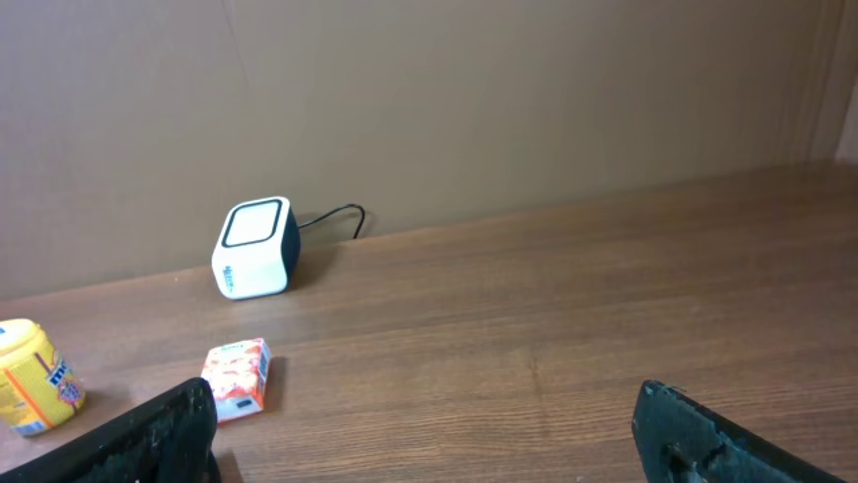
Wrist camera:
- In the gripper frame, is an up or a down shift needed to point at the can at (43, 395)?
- Down
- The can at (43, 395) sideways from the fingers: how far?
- 33.5 centimeters left
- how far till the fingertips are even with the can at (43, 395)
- Approx. 21.2 centimeters
